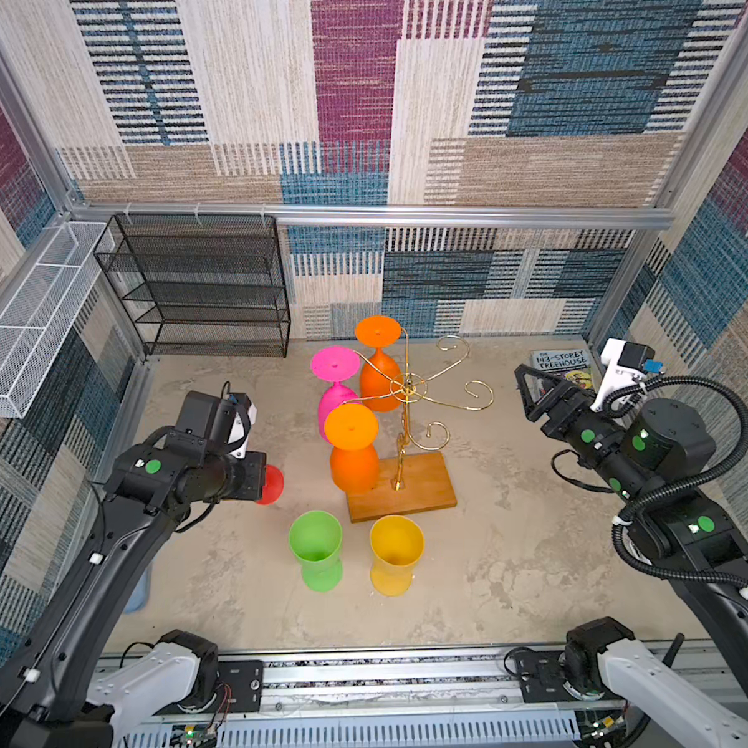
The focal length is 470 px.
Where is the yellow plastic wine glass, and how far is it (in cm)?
(397, 541), 79.2 cm
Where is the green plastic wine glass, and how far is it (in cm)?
(316, 537), 79.3 cm
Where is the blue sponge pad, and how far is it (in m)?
(136, 603), 0.809 m
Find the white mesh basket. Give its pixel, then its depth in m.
(4, 373), 0.720 m
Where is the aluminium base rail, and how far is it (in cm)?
(306, 700), 73.9 cm
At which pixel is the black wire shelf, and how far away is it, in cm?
(192, 285), 112.5 cm
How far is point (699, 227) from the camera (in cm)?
89.3
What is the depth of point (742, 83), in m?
0.787
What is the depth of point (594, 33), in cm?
74.9
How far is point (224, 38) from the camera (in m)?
0.739
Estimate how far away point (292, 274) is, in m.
1.119
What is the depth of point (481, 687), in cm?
75.3
